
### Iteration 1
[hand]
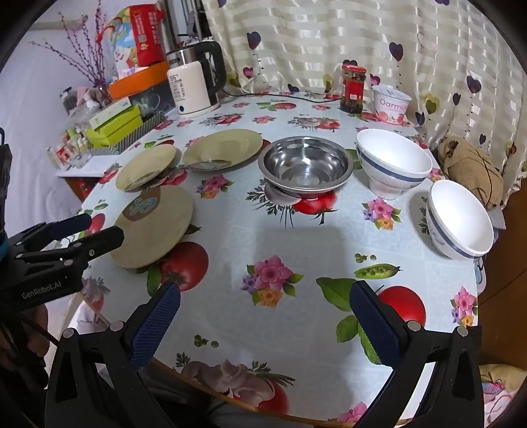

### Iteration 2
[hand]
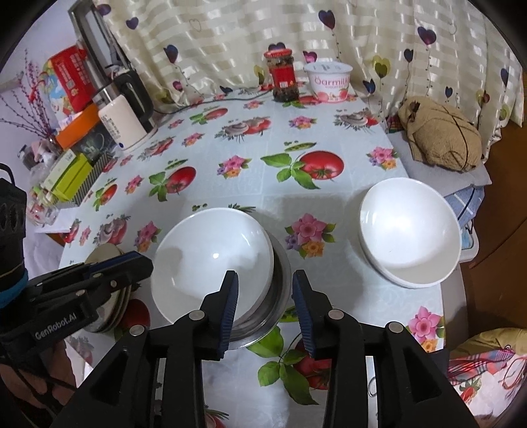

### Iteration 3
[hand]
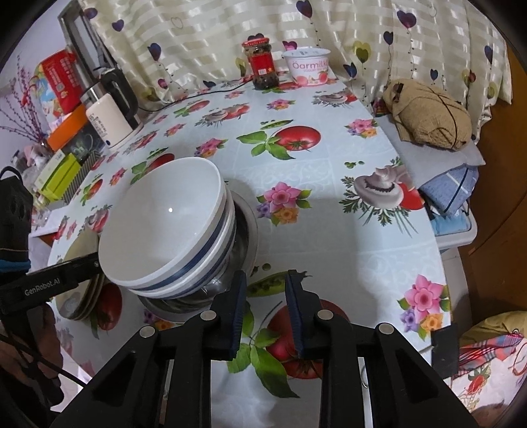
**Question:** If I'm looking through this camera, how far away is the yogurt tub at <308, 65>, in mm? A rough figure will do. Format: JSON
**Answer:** {"answer_mm": 335}

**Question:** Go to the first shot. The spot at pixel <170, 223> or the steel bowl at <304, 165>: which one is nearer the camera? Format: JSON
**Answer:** {"answer": "spot at pixel <170, 223>"}

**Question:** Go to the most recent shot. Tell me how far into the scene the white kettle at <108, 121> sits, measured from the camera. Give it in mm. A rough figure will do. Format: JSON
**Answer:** {"answer_mm": 407}

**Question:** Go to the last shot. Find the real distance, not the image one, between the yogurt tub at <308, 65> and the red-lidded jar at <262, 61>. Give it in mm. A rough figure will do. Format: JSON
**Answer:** {"answer_mm": 106}

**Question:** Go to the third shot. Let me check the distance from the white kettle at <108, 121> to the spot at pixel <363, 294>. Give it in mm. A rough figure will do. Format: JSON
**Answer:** {"answer_mm": 693}

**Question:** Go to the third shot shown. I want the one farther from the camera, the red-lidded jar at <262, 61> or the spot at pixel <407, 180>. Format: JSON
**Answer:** {"answer": "red-lidded jar at <262, 61>"}

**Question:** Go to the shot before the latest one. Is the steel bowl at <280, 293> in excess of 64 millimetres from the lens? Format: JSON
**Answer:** {"answer": true}

